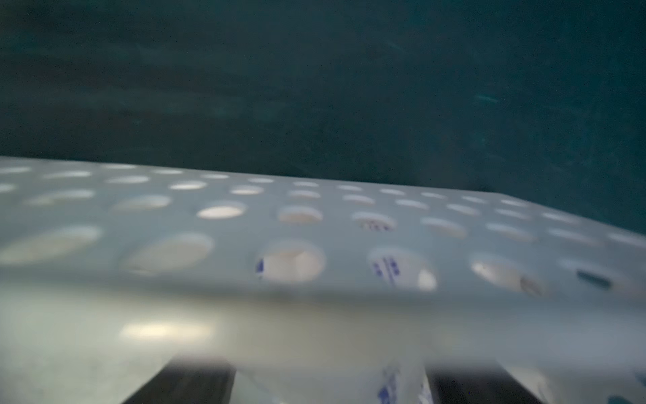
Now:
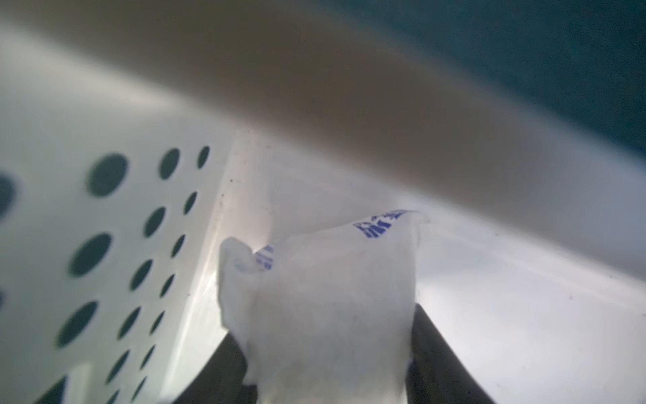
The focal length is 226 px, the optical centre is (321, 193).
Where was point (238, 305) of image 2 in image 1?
moved
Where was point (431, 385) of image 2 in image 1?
on the gripper
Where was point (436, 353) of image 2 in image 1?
on the gripper
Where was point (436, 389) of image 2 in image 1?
on the gripper
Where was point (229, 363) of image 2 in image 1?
on the gripper
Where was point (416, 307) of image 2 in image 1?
moved
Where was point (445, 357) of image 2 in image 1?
on the gripper
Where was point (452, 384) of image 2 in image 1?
on the gripper
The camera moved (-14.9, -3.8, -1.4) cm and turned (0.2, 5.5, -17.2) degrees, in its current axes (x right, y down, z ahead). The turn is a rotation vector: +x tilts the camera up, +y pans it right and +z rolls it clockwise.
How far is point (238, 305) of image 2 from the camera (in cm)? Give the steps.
Match in image 1: it moved, so can't triangulate
Depth ≈ 6.8 cm
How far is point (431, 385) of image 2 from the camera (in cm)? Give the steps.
Match in image 1: it moves with the camera, so can't triangulate
Depth ≈ 6.6 cm
